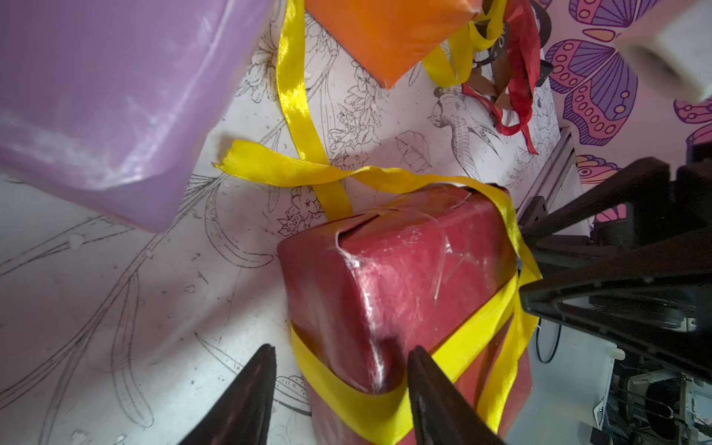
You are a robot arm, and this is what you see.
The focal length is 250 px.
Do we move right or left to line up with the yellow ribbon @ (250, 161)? Left.
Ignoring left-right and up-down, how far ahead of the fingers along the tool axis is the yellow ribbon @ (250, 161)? 7.3 cm.
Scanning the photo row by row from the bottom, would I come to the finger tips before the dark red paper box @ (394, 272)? Yes.
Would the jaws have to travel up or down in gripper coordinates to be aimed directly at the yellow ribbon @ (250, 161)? Up.
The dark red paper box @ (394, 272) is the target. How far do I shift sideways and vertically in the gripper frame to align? Right 2.0 cm / up 2.6 cm.
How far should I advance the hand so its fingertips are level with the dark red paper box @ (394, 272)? 1.6 cm.
